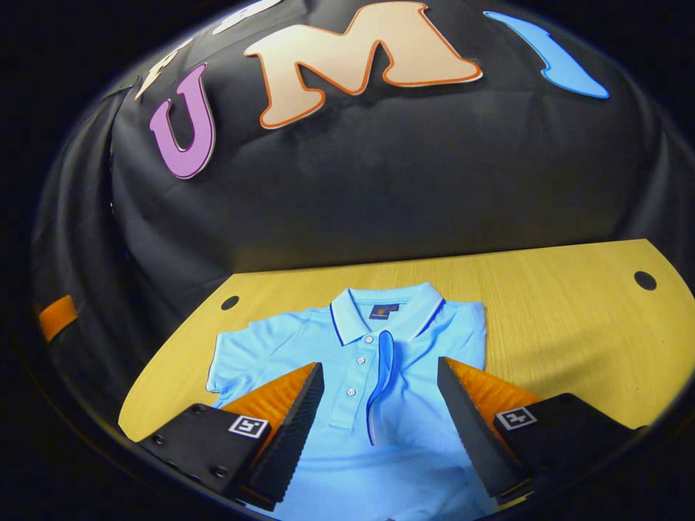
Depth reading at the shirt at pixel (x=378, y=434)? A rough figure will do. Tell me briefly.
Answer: Maybe 15 cm.
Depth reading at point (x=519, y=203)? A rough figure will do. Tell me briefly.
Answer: Maybe 28 cm.
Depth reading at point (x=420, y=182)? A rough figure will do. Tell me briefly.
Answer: Maybe 32 cm.
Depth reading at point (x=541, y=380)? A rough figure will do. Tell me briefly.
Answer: Maybe 14 cm.
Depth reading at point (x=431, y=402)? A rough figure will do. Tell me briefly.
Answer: Maybe 17 cm.
